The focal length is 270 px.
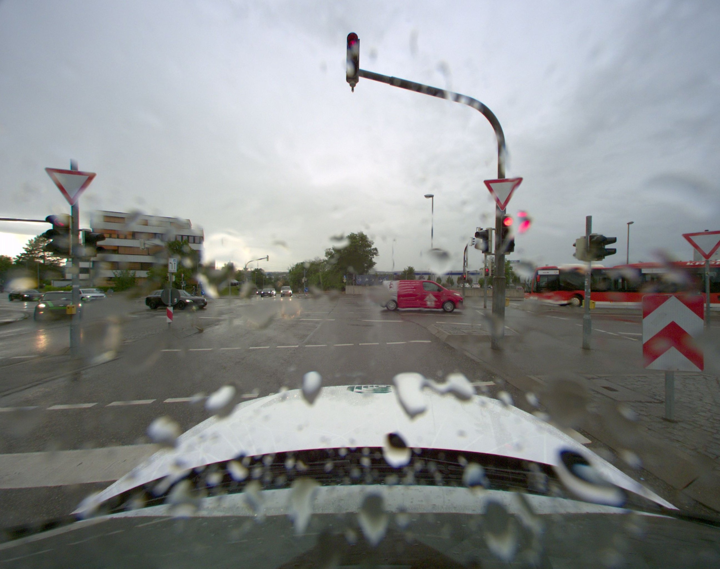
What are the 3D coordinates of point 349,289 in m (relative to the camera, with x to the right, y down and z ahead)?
(-2.74, 1.21, 46.61)

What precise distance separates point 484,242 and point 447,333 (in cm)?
272

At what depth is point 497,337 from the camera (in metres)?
6.31

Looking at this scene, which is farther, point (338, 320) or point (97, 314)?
point (97, 314)

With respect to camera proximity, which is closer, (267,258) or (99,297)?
(99,297)

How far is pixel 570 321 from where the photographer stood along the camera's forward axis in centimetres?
311

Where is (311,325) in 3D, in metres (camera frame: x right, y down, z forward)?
(-2.09, 1.64, 10.57)

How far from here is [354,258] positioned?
49408 mm

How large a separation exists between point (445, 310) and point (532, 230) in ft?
33.8

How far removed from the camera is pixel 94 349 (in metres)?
6.47

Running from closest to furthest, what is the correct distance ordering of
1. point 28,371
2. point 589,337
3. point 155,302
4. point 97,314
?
point 589,337 < point 28,371 < point 155,302 < point 97,314

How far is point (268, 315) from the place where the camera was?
48.7 feet

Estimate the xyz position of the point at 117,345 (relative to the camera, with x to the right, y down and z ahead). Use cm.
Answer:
(-609, 151, 663)

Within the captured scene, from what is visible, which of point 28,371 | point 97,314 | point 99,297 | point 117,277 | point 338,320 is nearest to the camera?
point 28,371

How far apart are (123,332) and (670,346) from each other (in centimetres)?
1370

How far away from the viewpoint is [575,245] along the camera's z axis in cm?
692

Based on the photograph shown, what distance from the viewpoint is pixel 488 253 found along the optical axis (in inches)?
251

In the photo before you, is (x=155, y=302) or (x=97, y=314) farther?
(x=97, y=314)

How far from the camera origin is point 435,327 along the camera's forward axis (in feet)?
28.5

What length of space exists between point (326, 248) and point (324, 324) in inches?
1944

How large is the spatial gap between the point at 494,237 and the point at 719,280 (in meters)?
24.3

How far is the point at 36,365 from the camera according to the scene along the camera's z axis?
540 cm

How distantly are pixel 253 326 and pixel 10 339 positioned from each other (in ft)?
24.2
